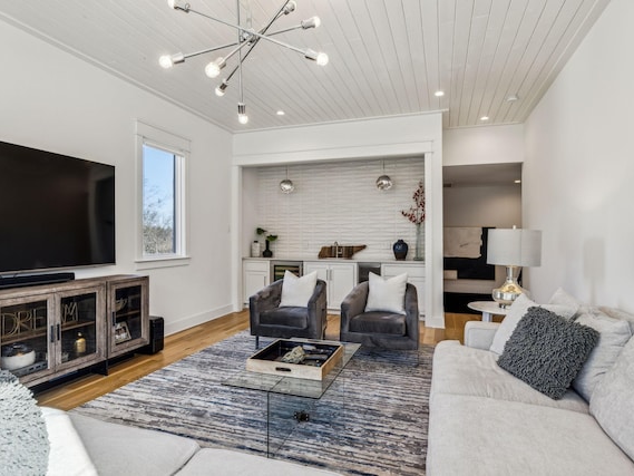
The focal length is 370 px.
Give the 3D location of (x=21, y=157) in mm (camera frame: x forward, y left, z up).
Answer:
(2845, 2252, 612)

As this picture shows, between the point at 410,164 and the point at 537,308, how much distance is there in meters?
4.03

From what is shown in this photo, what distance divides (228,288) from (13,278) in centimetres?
325

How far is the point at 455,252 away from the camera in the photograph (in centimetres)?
840

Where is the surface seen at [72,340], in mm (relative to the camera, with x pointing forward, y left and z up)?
(3015, 1972, -829)

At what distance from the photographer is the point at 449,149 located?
232 inches

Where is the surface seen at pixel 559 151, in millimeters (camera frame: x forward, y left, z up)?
(3732, -2427, 868)

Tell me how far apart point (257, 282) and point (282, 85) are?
3.23 m

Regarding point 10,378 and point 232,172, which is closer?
point 10,378

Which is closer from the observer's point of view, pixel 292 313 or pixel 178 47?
pixel 178 47

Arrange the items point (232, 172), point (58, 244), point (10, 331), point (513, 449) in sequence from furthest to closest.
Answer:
point (232, 172) → point (58, 244) → point (10, 331) → point (513, 449)

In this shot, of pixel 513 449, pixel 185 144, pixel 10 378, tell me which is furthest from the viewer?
pixel 185 144

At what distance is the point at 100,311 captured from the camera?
321 cm

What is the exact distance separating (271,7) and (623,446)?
311 centimetres

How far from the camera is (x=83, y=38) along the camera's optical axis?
3.14 meters

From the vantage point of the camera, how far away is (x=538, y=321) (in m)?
2.12

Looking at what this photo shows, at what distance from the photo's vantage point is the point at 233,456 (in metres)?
1.33

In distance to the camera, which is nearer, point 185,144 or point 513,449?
point 513,449

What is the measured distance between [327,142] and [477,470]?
4858 mm

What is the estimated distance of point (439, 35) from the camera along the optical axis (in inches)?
121

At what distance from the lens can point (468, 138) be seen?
5.80 metres

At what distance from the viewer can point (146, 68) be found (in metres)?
3.70

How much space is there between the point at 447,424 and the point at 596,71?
2.85 m
